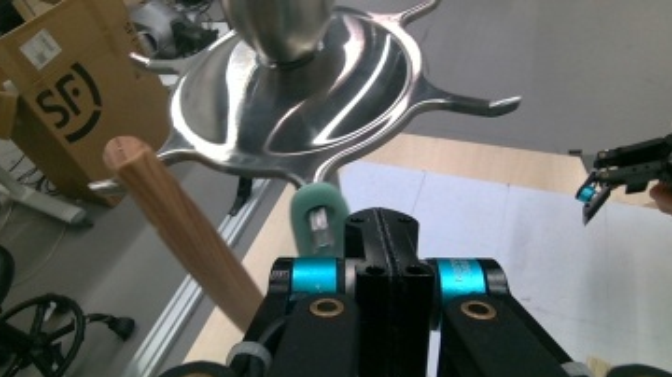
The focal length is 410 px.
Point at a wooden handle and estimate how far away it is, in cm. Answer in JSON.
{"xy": [176, 232], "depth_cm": 14.0}
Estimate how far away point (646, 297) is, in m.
0.468
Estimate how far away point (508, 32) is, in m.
2.031
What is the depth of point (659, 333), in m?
0.442
